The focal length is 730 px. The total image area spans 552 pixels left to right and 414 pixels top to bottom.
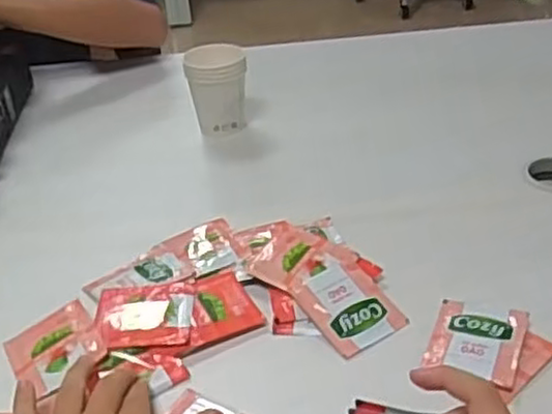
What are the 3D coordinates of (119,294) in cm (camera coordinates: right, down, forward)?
(-12.4, 6.9, 58.6)

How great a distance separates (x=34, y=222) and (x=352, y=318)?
14.17 inches

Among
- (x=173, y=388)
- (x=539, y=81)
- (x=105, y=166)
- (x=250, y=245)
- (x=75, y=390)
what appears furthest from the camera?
(x=539, y=81)

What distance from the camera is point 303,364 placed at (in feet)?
1.746

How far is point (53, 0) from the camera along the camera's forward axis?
886 millimetres

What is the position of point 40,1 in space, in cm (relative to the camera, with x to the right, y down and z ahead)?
(-27.7, -24.3, 88.0)

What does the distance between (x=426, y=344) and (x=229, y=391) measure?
14.7 centimetres

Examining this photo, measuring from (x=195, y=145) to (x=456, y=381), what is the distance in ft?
1.630

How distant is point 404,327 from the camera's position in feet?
1.821

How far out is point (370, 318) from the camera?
560mm

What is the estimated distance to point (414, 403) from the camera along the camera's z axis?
49.3 centimetres

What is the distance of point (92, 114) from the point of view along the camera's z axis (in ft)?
2.871

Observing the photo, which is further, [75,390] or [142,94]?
[142,94]

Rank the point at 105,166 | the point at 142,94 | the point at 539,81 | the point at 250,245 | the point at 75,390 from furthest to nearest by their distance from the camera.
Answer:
1. the point at 539,81
2. the point at 142,94
3. the point at 105,166
4. the point at 250,245
5. the point at 75,390

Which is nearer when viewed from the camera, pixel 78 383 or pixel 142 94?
pixel 78 383

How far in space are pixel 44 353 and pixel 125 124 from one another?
14.29 inches

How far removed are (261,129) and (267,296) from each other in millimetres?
289

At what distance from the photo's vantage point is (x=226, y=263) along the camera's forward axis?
0.617 meters

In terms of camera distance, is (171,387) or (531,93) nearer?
(171,387)

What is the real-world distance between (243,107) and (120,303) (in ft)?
1.067

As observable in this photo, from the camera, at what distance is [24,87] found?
91.7cm

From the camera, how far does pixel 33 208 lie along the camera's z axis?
755 millimetres

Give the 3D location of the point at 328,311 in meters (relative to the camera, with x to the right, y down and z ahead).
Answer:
(0.040, 0.080, 0.560)
